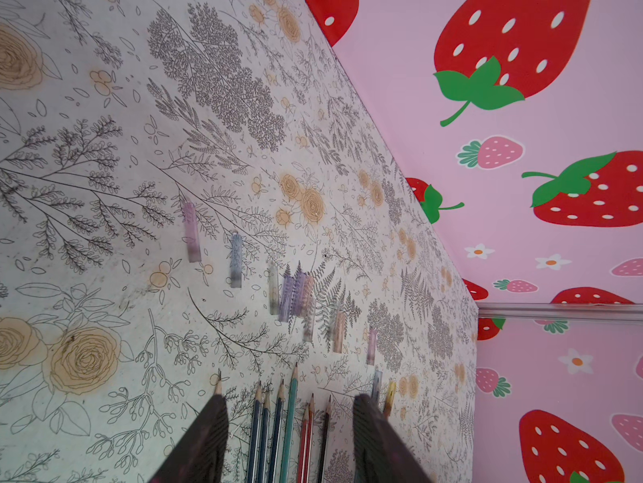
How far does the point at (x=263, y=242) sit from the point at (x=94, y=299) in cm? Leave out the unit.
Answer: 15.1
How far from the camera would you say the point at (x=263, y=242) is in cm? Leave out the unit.
Answer: 28.0
Could you figure out which of the point at (x=67, y=462) and the point at (x=168, y=450) is farther away?
Answer: point at (x=168, y=450)
How far off is the point at (x=520, y=64) from whoever took this picture in cm? Leave out the unit.
Answer: 42.2
is the point at (x=469, y=465) nearer to camera compared to the point at (x=94, y=299)
Answer: no
Checking: how far is the point at (x=32, y=311) from my camera right now in cm? Leave out the unit.
Answer: 14.0
